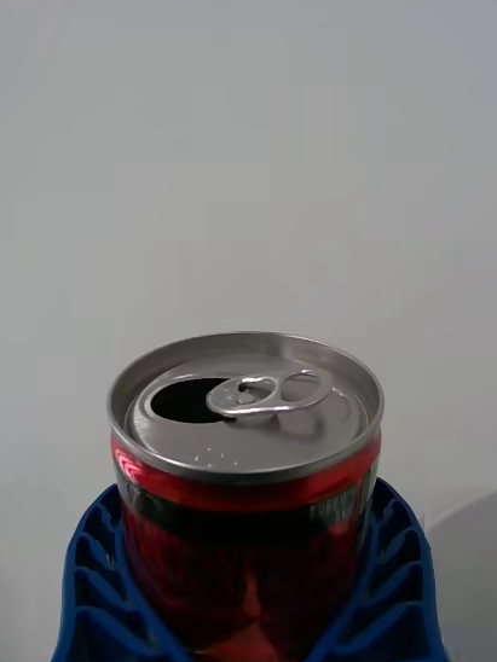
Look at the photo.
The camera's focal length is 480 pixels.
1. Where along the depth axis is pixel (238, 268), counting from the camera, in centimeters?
43.1
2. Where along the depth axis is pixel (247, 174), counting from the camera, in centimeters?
42.1
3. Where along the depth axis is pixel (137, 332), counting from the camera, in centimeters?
48.3
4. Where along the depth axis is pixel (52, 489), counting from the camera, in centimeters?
54.3
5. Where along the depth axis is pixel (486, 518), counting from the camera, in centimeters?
36.1
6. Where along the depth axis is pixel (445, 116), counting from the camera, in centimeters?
36.2
